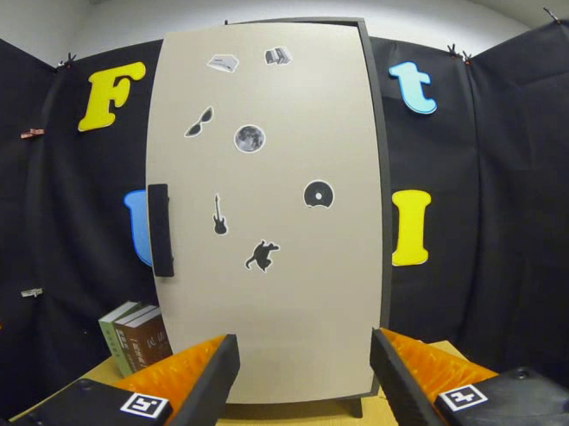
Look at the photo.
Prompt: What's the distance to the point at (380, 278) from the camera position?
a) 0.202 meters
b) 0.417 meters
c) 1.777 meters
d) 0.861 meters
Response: b

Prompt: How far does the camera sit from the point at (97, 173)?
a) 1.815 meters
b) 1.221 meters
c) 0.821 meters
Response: c

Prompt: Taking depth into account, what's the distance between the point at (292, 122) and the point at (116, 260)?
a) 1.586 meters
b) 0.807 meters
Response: b

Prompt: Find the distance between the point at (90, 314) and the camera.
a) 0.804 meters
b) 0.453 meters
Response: a

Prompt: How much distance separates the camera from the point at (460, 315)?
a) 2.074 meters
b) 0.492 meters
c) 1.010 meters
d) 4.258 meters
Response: c

